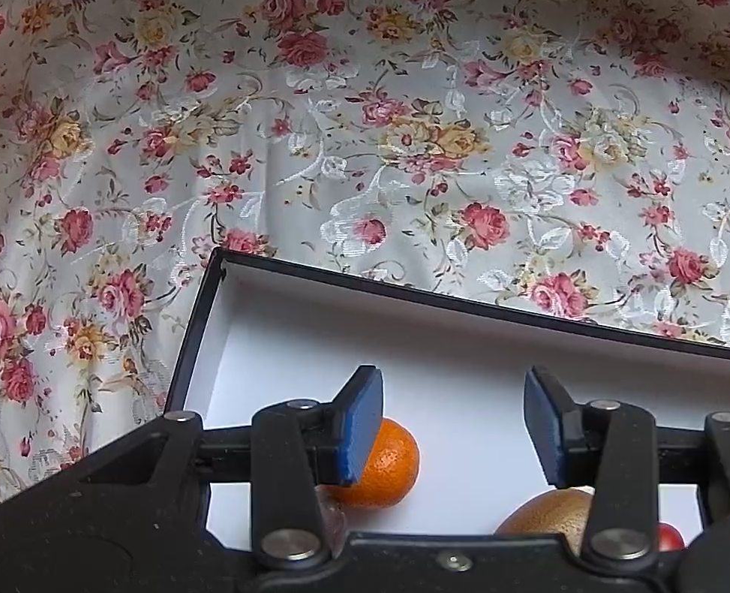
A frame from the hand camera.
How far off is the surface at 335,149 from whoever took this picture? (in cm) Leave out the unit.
29.3
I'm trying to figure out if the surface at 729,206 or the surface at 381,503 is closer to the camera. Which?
surface at 381,503
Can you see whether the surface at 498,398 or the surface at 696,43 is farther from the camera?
surface at 696,43
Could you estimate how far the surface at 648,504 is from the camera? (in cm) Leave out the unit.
6.5
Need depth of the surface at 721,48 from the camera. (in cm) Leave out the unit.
28.8
